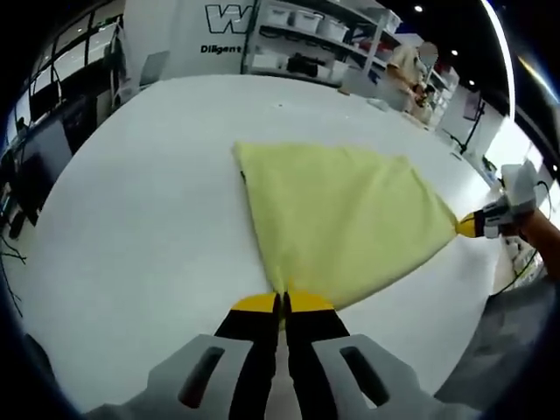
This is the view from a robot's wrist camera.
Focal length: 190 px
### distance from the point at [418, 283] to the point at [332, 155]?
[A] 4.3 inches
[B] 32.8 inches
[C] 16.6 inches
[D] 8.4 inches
[D] 8.4 inches

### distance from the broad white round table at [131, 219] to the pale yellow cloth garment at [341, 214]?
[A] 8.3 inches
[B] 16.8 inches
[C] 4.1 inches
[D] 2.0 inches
[A] 8.3 inches

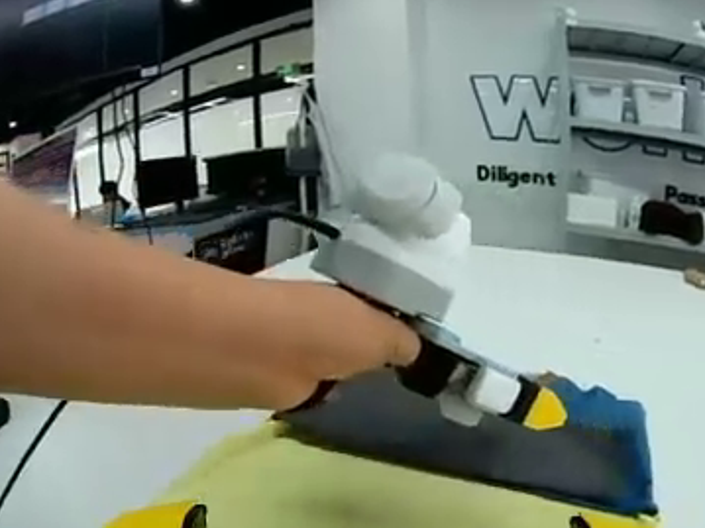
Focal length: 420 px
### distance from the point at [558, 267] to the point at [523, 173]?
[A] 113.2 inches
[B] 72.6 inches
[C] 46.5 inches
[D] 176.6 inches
[B] 72.6 inches

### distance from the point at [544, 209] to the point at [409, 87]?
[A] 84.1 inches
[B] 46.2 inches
[B] 46.2 inches

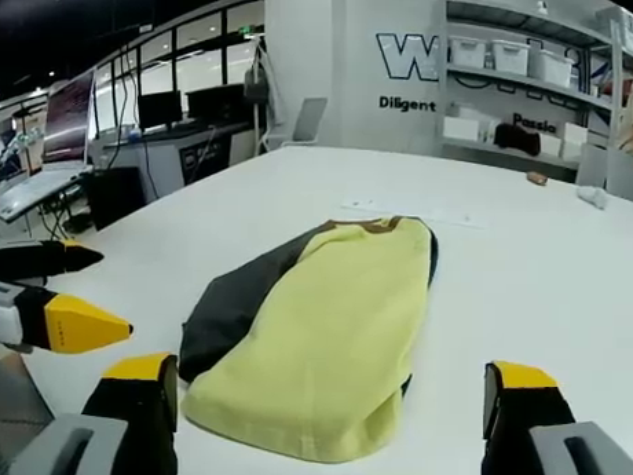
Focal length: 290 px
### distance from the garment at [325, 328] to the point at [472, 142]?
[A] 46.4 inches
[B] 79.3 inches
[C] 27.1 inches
[B] 79.3 inches

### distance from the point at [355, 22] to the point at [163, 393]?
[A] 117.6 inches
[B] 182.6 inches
[A] 117.6 inches

